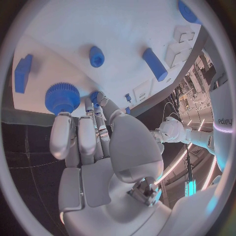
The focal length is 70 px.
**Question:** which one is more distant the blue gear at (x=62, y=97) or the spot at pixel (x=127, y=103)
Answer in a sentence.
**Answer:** Measured from the camera, the farther of the blue gear at (x=62, y=97) and the spot at pixel (x=127, y=103) is the spot at pixel (x=127, y=103).

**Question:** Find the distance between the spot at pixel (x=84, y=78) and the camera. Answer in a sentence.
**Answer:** The z-distance from the camera to the spot at pixel (x=84, y=78) is 8.7cm.

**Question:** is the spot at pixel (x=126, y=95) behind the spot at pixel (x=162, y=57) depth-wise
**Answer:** Yes.

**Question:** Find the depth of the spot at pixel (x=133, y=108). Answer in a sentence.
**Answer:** The spot at pixel (x=133, y=108) lies at roughly 35.9cm from the camera.

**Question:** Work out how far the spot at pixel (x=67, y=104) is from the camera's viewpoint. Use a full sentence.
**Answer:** The distance between the camera and the spot at pixel (x=67, y=104) comes out to 8.4cm.

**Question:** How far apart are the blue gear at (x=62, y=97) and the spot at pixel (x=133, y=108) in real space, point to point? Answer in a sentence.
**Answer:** A string stretched from the blue gear at (x=62, y=97) to the spot at pixel (x=133, y=108) would measure 33.2cm.

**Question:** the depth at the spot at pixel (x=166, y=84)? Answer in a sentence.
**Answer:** The image puts the spot at pixel (x=166, y=84) at a depth of 23.8cm.

